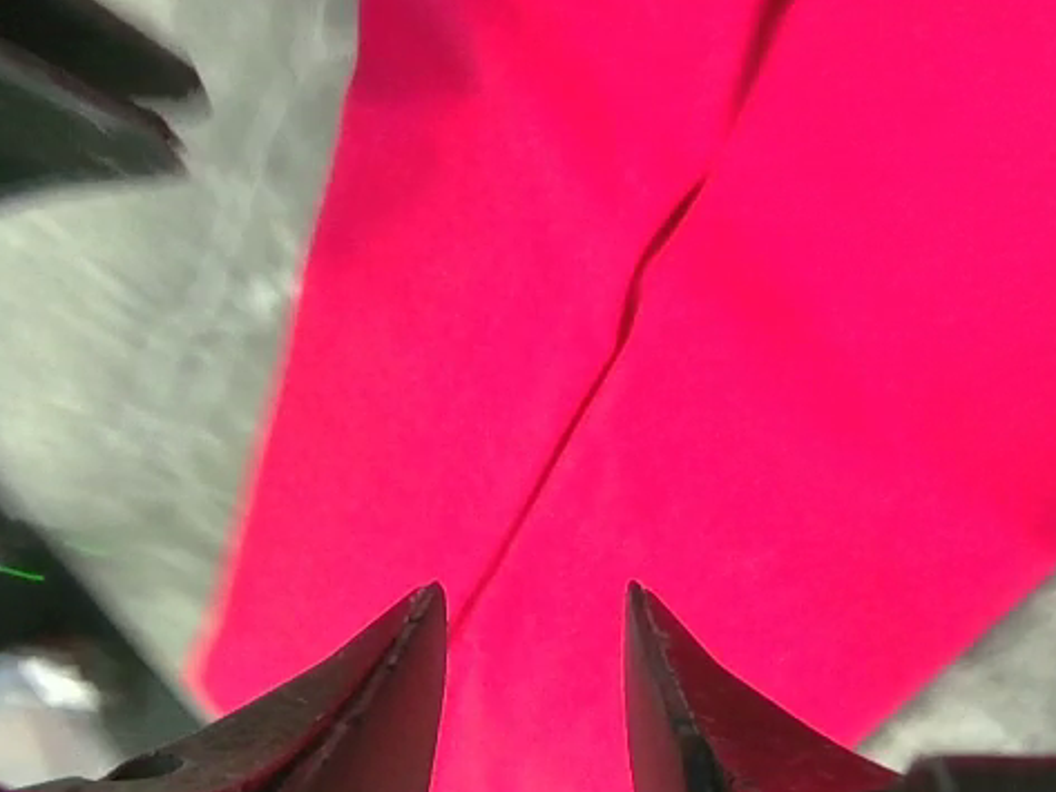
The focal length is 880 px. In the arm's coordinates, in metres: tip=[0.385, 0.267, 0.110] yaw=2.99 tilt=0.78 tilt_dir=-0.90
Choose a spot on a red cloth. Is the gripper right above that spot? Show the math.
Red cloth: pixel (829, 393)
Going straight down, the gripper lands at: (759, 464)
Offset right in the image: about 0.016 m
Offset up in the image: about 0.021 m
Image right, in the arm's axes = (cos(yaw), sin(yaw)) = (cos(2.99), sin(2.99)) = (-0.989, 0.151)
Image up, in the arm's axes = (-sin(yaw), cos(yaw)) = (-0.151, -0.989)
Move = offset right * image right + offset up * image up = 0.016 * (-0.989, 0.151) + 0.021 * (-0.151, -0.989) = (-0.019, -0.018) m
Goal = tip + move = (0.385, 0.267) + (-0.019, -0.018) = (0.366, 0.249) m
Length of the move = sqrt((-0.019)^2 + (-0.018)^2) = 0.026 m
Lined up (within 0.02 m)? 0.026 >= 0.02, so no
